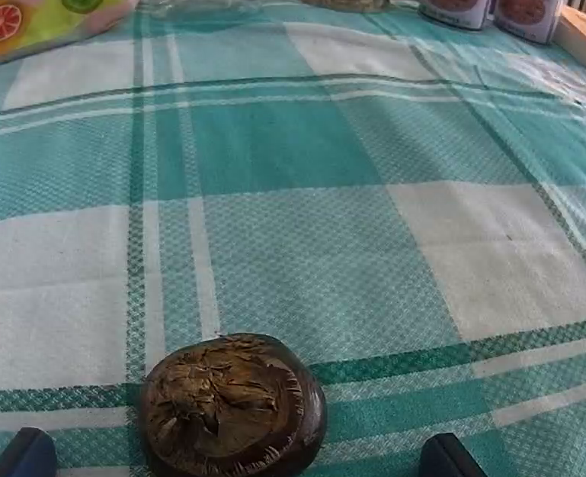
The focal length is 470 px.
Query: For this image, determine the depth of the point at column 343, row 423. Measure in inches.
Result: around 4.5 inches
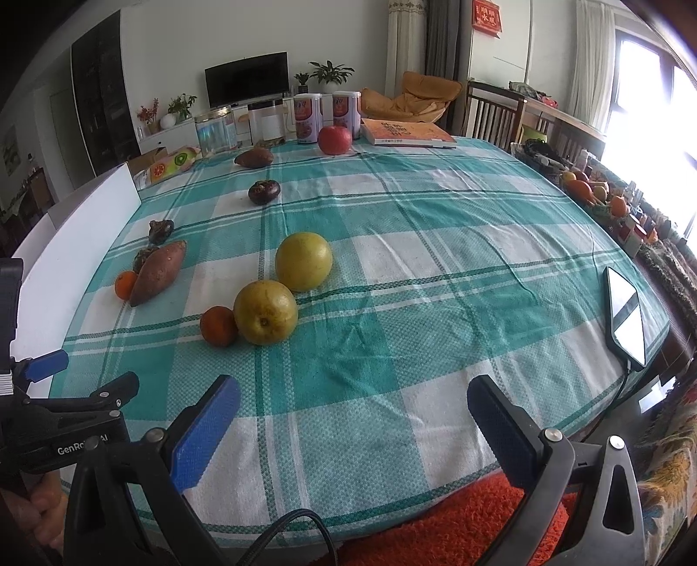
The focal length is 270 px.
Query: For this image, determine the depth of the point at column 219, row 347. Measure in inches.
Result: around 7.6 inches
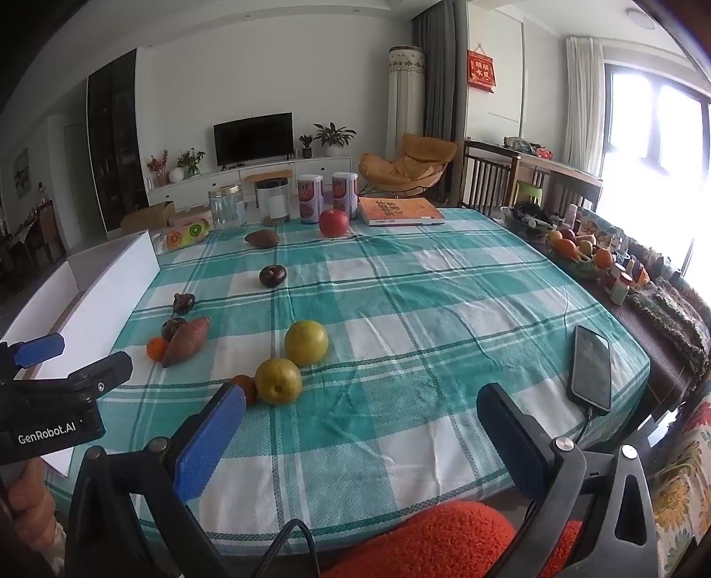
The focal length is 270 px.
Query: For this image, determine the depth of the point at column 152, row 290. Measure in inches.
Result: around 16.9 inches
